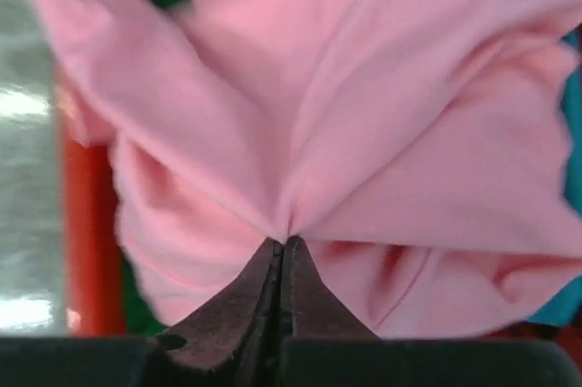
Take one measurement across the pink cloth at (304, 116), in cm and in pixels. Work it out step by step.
Physical size ≈ 22.1 cm
Endpoints: (74, 116), (560, 116)
Size in the image = 560 - 74 = 486 px
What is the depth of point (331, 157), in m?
0.177
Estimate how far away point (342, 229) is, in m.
0.181
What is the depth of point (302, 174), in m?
0.173
